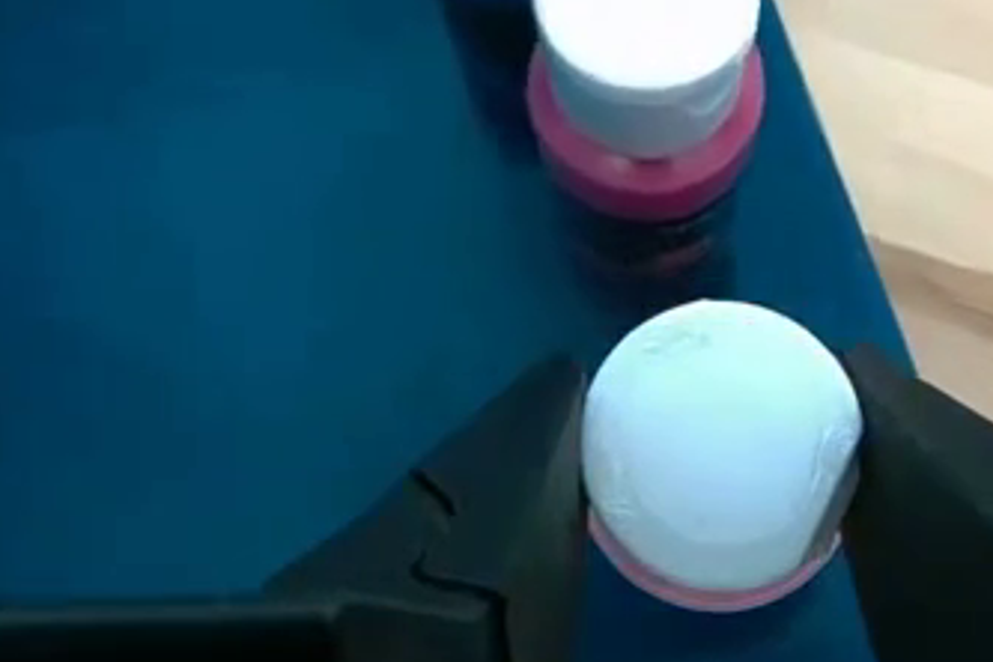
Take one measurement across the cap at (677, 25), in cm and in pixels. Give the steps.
Real span ≈ 2.5 cm
Opposite edges: (538, 25), (755, 25)
Span in pixels = 755 − 538 = 217 px
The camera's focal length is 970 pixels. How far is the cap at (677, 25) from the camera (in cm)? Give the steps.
Distance = focal length × real span / span in pixels = 970 × 2.5 / 217 = 11.2 cm
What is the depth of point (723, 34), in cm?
11.1
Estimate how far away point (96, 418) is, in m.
0.20
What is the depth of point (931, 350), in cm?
20.3
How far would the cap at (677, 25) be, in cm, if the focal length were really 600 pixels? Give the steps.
Distance = focal length × real span / span in pixels = 600 × 2.5 / 217 = 6.9 cm
